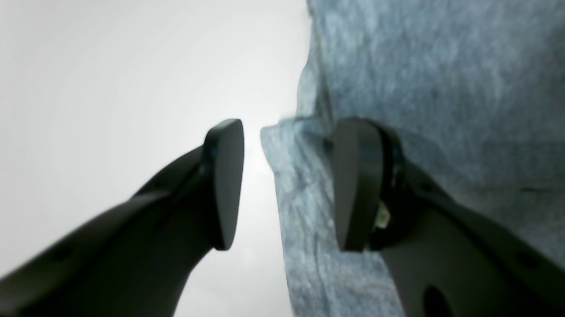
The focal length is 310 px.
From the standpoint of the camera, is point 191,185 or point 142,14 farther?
point 142,14

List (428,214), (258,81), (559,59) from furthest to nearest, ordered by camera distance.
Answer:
(258,81) → (559,59) → (428,214)

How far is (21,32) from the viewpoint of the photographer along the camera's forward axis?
268mm

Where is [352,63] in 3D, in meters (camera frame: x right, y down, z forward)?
(0.039, -0.053, 0.169)

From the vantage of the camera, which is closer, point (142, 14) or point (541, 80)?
point (541, 80)

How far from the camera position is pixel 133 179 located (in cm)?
25.5

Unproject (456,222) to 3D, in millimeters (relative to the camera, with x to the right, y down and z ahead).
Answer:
(39, 14, 66)

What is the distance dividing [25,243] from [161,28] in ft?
0.757

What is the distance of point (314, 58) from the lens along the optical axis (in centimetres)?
18.1

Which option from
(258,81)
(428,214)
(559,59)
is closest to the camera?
(428,214)

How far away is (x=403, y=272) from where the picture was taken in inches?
3.43

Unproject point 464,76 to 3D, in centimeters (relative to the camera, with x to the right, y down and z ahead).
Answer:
(9.6, -4.4, 15.5)

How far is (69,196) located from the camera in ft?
0.904

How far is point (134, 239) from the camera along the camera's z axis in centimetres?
6.8

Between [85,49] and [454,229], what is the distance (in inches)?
11.31

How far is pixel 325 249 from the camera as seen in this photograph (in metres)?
0.187

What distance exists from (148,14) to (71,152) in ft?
0.449

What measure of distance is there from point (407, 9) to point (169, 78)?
0.167m

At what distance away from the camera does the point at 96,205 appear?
0.889 ft

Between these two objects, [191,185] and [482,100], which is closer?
[191,185]

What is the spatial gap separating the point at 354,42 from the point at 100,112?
20.9cm

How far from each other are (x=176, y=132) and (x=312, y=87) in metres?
0.114

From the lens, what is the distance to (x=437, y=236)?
0.071m
